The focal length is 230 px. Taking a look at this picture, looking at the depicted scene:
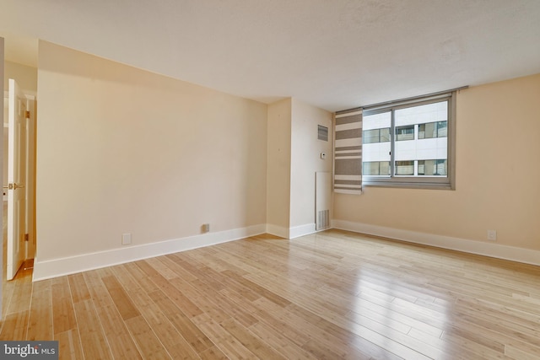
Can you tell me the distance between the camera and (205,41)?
2.36 meters

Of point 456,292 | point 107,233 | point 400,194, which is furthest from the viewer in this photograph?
point 400,194

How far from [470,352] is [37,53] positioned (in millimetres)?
4806

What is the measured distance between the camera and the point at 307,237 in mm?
4184

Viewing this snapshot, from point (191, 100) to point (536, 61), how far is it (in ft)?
14.0

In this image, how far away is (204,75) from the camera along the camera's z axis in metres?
3.18

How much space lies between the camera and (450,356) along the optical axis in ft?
4.74

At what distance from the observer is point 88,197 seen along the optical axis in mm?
2664

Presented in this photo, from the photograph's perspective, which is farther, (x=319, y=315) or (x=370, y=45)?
(x=370, y=45)

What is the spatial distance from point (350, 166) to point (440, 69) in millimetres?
2189

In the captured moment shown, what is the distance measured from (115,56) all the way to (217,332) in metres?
3.06

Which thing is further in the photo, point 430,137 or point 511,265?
point 430,137

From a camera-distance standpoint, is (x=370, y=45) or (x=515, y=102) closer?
(x=370, y=45)

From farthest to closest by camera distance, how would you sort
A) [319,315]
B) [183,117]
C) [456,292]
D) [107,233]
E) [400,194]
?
1. [400,194]
2. [183,117]
3. [107,233]
4. [456,292]
5. [319,315]

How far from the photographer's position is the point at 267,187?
14.7ft

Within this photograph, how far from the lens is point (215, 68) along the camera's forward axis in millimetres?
2965

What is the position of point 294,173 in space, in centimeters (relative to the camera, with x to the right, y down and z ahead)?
(44, -12, 414)

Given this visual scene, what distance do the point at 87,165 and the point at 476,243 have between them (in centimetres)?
524

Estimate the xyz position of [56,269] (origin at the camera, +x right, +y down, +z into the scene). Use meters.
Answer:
(-2.27, 0.95, 2.47)

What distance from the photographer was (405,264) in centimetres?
296

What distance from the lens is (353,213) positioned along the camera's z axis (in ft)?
15.5

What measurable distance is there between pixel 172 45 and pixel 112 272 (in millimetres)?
2565

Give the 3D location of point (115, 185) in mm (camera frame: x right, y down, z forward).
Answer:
(-1891, 72, 2842)
